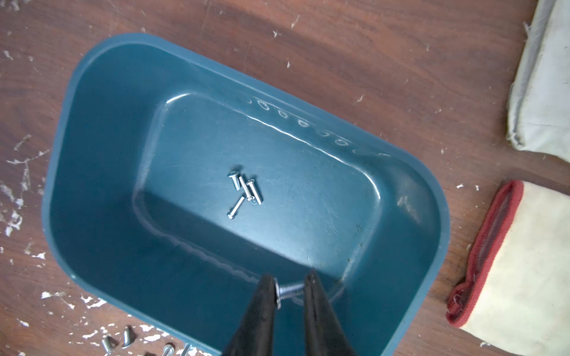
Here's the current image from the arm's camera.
the depth at the box seen at (92,155)?
0.143 meters
How far into the scene is the point at (56,95), counting from the camera?
0.193 meters
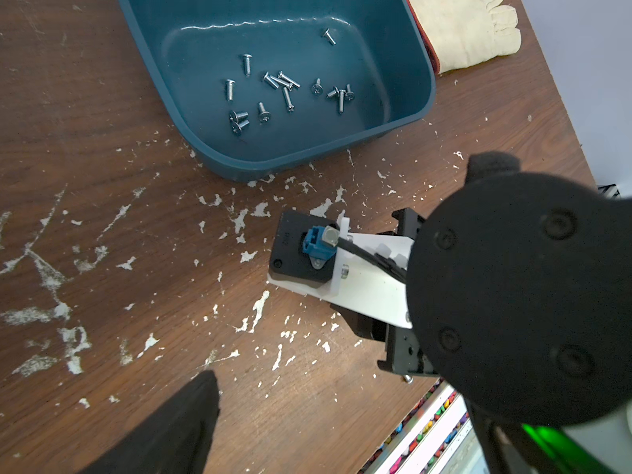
the depth at the dozen screws seen at (285,89)?
0.267 meters
How far into the scene is the point at (358,94), counting from the camera?
0.298 meters
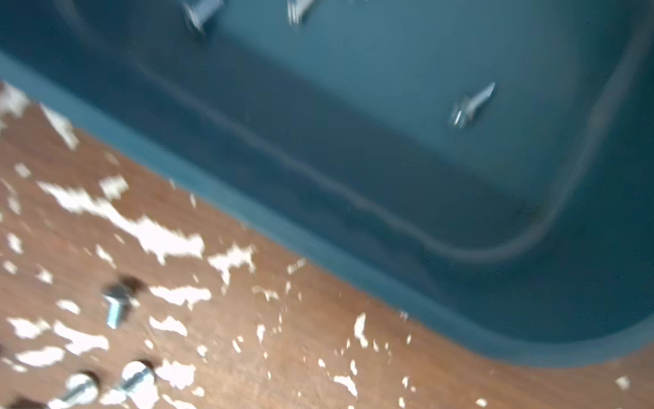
the depth at the point at (513,121)?
0.152 meters
How far into the scene is the point at (39,302), counting from the camera?
0.164 meters
